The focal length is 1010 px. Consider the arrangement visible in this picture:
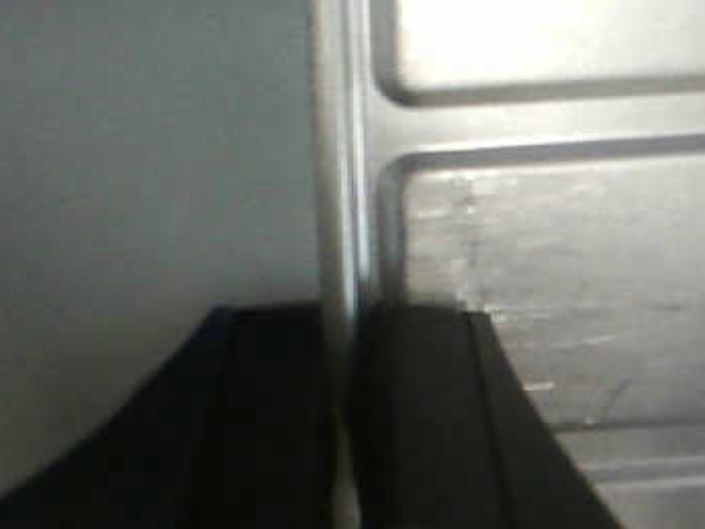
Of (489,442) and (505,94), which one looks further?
(505,94)

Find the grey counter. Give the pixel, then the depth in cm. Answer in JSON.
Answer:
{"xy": [7, 131], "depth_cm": 90.2}

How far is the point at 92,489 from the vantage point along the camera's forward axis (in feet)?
0.256

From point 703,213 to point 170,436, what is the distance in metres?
0.076

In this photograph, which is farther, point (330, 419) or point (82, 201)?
point (82, 201)

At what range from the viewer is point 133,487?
3.06 inches

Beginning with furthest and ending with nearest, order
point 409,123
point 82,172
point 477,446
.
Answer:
point 82,172
point 409,123
point 477,446

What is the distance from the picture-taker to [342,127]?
4.43 inches

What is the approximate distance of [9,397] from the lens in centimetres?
93.1

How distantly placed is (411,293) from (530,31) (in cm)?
3.4

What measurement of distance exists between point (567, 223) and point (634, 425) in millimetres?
31

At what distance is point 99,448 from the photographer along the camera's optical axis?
0.279 feet

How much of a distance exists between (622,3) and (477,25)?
17 mm

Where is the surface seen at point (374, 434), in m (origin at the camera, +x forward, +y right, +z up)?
(0.098, 0.002, -0.016)

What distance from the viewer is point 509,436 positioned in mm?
91

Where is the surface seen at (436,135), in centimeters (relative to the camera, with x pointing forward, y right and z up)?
(11.9, 1.0, 1.5)

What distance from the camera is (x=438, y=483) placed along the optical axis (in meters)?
0.083

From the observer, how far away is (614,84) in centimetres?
11.9
